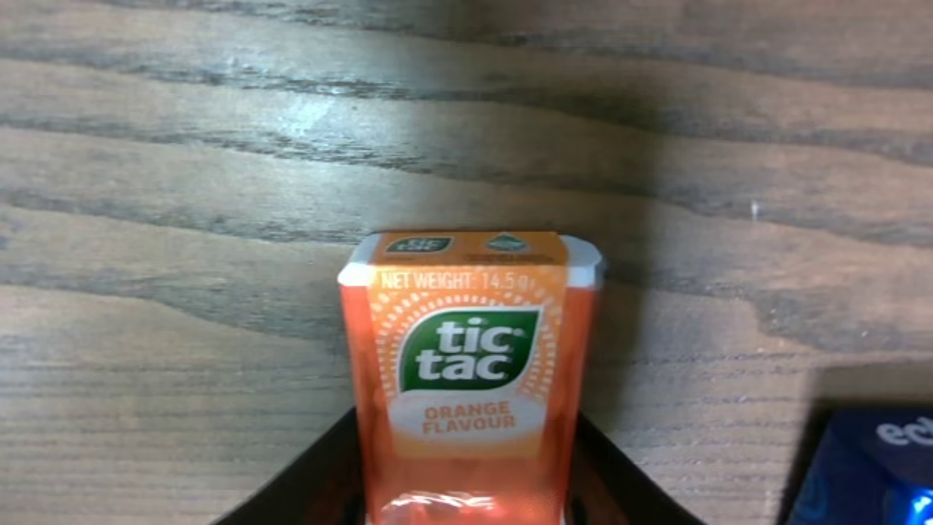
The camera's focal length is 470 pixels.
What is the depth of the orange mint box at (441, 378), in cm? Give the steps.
Real size ≈ 3.5 cm
Opposite edges: (353, 378), (580, 378)
Apparent size = 580 − 353 = 227 px
Depth = focal length × real size ÷ apparent size = 470 × 3.5 ÷ 227 = 7.2 cm
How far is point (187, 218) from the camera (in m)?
0.081
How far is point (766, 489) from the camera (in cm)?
10.2
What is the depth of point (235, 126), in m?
0.076
